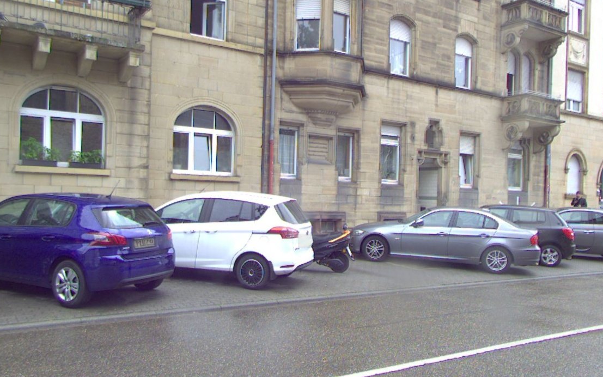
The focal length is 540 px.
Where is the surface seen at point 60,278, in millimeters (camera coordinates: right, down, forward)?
(-3275, 1173, 7035)

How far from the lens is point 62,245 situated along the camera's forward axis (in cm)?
695

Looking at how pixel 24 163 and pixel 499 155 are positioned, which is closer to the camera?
pixel 24 163

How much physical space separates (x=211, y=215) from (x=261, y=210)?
92 centimetres

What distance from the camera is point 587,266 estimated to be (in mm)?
14396

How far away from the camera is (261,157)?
16179mm

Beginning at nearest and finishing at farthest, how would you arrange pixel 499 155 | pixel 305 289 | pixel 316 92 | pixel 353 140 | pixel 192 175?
1. pixel 305 289
2. pixel 192 175
3. pixel 316 92
4. pixel 353 140
5. pixel 499 155

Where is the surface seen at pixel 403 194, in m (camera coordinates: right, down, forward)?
(3.68, 0.20, 19.84)

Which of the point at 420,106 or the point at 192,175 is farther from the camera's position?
the point at 420,106

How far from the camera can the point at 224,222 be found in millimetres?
9132

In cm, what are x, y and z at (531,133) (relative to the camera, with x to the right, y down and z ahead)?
(999, -231, 2428)

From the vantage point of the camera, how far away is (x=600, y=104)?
28225mm

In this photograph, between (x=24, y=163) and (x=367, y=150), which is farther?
(x=367, y=150)

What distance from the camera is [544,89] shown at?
25.0 metres

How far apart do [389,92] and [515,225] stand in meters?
7.97

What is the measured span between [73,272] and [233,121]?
30.4ft

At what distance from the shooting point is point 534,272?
41.9 feet

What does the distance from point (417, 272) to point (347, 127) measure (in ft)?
25.3

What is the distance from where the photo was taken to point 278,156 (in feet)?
55.7

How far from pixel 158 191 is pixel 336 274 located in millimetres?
5996

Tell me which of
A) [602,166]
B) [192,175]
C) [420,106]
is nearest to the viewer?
[192,175]

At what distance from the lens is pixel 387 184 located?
19279 millimetres

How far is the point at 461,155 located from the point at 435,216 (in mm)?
11224
